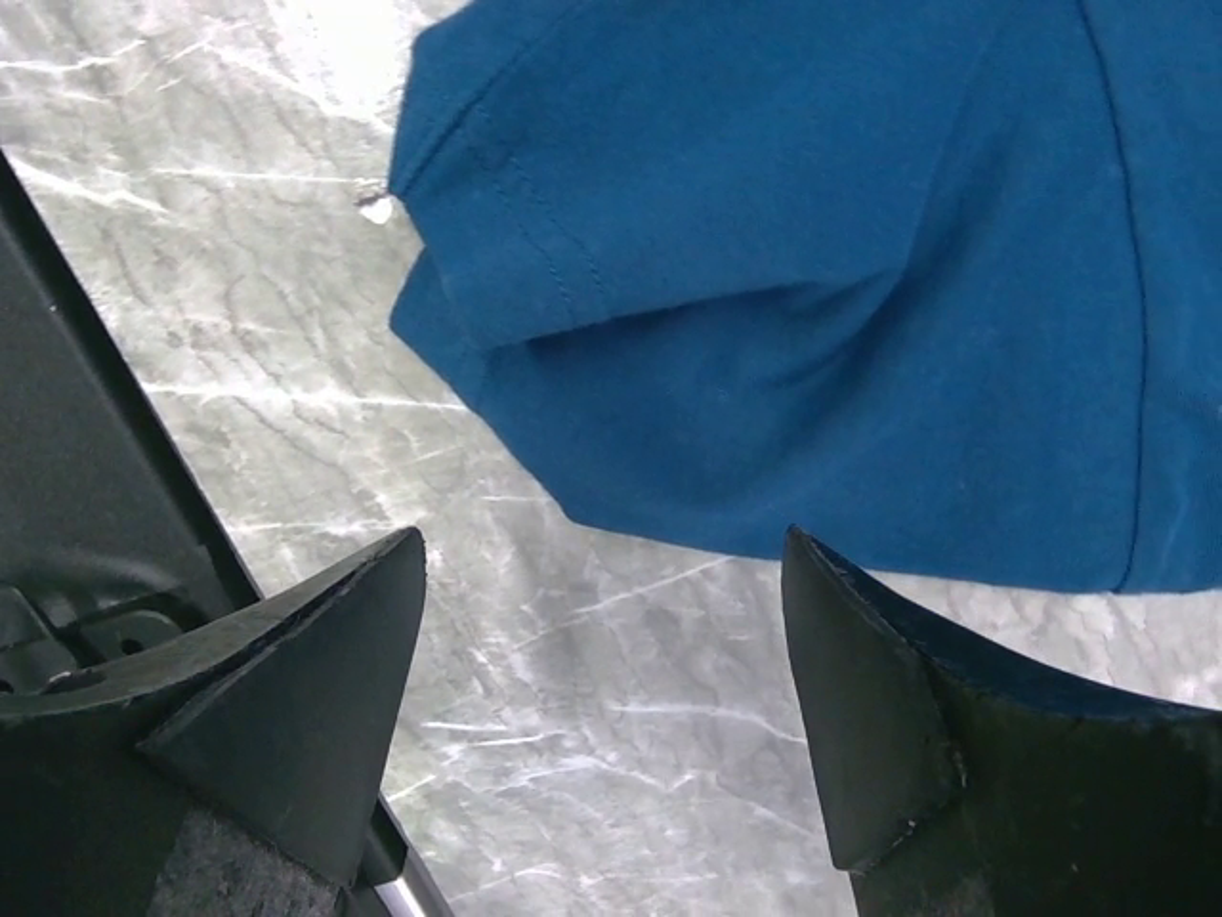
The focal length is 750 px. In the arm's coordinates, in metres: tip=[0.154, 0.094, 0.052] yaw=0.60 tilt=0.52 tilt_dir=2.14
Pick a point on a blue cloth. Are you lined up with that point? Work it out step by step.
Blue cloth: pixel (860, 272)
Where the gripper would land: (603, 478)
Gap right in the picture ≈ 0.053 m
Gap up in the picture ≈ 0.051 m
Picture right, in the arm's axes = (cos(yaw), sin(yaw)) = (cos(0.60), sin(0.60)) = (0.825, 0.565)
Picture up, in the arm's axes = (-sin(yaw), cos(yaw)) = (-0.565, 0.825)
Move = gap right × picture right + gap up × picture up = 0.053 × (0.825, 0.565) + 0.051 × (-0.565, 0.825) = (0.015, 0.072) m
Target = tip + move = (0.154, 0.094) + (0.015, 0.072) = (0.169, 0.166) m
Distance to move = √(0.015² + 0.072²) = 0.074 m
Lined up (within 0.02 m)? 0.074 ≥ 0.02, so no
